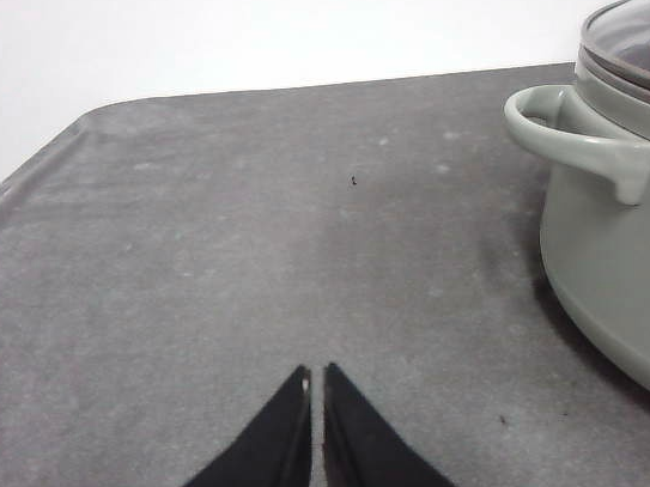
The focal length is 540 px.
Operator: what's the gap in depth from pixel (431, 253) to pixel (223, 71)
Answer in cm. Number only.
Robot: 34.5
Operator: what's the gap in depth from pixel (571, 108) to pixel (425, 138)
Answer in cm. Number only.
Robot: 29.8
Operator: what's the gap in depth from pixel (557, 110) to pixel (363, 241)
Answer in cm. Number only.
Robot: 13.5
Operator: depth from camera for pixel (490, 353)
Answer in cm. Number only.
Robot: 28.6
